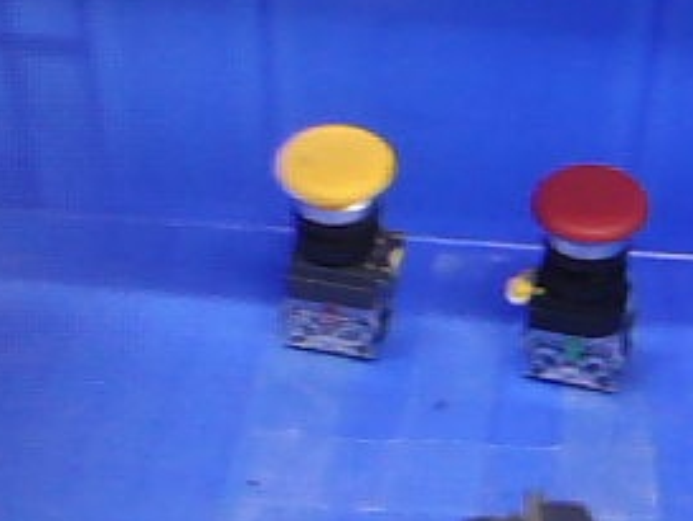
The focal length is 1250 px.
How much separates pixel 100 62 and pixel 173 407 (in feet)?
0.435

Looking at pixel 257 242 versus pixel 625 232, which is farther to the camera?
pixel 257 242

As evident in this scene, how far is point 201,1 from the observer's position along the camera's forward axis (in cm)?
45.0

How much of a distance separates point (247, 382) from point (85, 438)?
5.5 centimetres

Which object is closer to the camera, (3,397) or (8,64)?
(3,397)

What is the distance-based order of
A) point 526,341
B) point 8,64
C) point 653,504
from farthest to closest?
point 8,64, point 526,341, point 653,504

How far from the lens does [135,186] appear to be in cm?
50.3

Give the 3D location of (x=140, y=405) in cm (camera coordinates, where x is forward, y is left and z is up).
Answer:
(42.9, 6.8, -4.8)

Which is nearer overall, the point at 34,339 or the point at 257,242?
the point at 34,339

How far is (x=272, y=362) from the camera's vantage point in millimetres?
445

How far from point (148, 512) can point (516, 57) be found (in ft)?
0.652

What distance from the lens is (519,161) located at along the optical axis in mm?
471

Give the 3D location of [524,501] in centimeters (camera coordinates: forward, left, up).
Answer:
(38.8, -5.5, -7.6)

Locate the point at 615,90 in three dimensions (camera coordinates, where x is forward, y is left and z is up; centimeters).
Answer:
(44.7, -9.8, 6.2)

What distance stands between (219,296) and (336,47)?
0.335ft

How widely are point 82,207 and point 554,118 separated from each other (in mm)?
191

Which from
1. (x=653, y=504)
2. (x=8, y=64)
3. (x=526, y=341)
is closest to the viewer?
(x=653, y=504)

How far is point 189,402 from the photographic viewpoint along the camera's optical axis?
0.430m

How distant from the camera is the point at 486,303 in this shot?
1.546 feet

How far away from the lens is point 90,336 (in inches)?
18.02

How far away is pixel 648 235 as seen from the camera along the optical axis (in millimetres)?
485

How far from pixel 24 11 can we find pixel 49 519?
0.183 m

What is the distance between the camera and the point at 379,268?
42.6 centimetres
